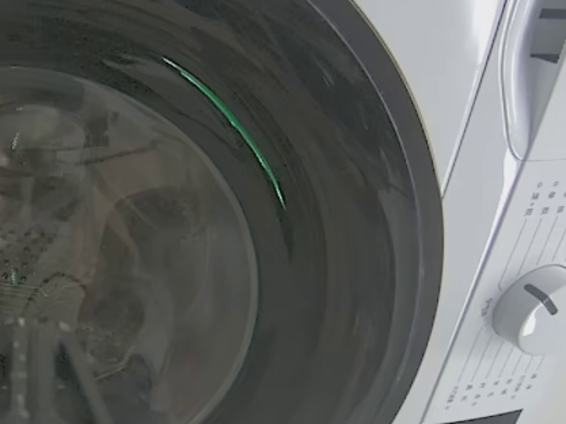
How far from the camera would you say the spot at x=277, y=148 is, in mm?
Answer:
368
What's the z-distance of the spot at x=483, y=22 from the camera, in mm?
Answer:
395
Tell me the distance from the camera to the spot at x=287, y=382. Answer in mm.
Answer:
424
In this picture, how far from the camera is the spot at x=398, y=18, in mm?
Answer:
377
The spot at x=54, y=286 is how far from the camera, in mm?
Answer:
434
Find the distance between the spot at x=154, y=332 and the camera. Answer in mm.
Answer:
447
